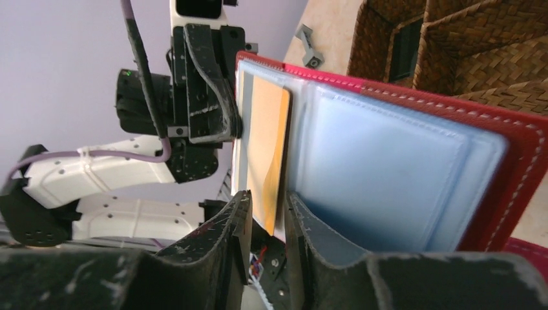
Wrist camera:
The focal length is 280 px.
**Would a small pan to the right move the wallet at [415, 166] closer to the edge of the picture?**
no

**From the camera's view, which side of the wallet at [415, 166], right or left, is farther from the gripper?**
right

